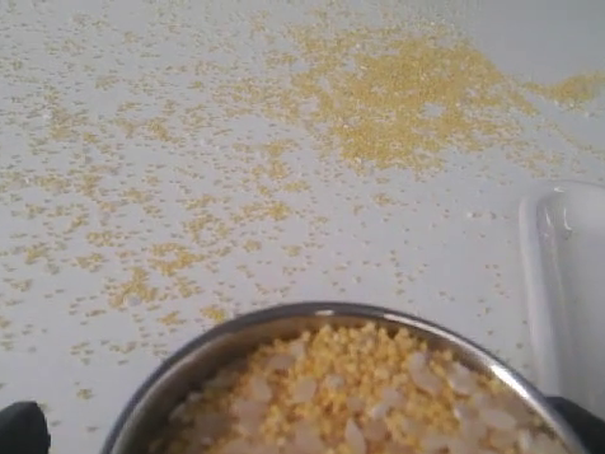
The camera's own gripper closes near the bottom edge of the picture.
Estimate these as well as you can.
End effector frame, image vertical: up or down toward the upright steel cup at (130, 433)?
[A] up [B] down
A
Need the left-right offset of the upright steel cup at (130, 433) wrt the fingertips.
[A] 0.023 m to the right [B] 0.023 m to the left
B
